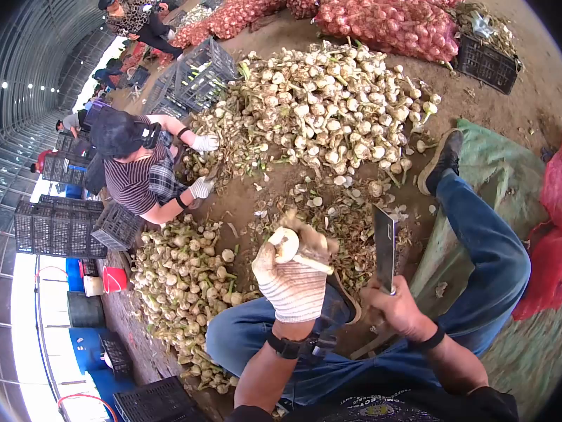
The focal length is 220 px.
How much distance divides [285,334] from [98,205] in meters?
2.63

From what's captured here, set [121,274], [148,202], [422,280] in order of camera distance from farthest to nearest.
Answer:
[121,274]
[148,202]
[422,280]

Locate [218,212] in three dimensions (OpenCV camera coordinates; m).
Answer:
(-0.302, 0.006, 1.012)

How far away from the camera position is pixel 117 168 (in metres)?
0.67

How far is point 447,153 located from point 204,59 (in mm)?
1560

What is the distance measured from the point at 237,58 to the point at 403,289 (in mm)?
1652

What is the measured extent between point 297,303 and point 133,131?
0.76m

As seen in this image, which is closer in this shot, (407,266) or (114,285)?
(407,266)

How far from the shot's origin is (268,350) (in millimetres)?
285

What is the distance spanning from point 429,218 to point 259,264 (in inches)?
25.15

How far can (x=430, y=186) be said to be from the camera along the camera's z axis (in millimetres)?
572

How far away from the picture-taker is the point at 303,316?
272 mm

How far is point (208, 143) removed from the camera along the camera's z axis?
1.00m

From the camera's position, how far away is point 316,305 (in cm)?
28.3

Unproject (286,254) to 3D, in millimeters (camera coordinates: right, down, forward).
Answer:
(7, 56, 274)

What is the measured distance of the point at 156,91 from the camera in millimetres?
1332

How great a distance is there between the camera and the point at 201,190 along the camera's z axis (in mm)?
927

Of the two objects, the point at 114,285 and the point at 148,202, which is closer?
the point at 148,202

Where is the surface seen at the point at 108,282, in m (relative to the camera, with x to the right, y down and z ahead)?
(-1.289, 0.525, 1.165)

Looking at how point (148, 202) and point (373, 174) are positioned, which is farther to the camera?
point (148, 202)

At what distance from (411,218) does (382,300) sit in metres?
0.50

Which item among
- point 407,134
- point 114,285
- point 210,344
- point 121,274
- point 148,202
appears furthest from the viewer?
point 121,274

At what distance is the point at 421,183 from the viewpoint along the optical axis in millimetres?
600
